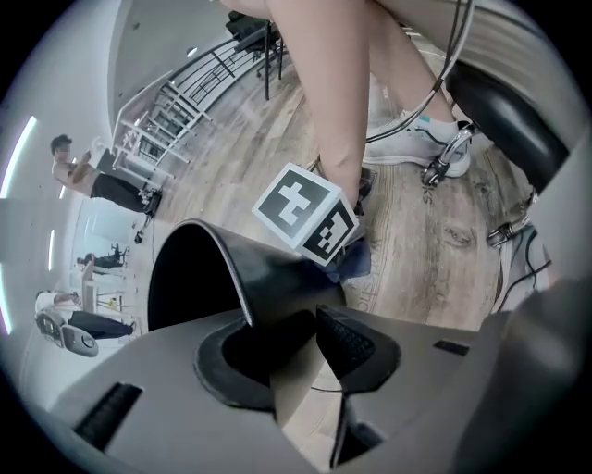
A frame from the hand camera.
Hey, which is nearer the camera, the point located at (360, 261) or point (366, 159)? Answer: the point located at (360, 261)
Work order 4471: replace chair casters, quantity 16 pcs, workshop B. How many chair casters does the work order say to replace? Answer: 16 pcs
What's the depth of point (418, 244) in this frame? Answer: 22.5cm
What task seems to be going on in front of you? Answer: The gripper seems to be handling a black bin on the floor.
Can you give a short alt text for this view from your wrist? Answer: Gripper by a black bin in an office
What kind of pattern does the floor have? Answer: Wood grain planks
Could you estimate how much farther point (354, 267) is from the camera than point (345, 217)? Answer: 11.8cm
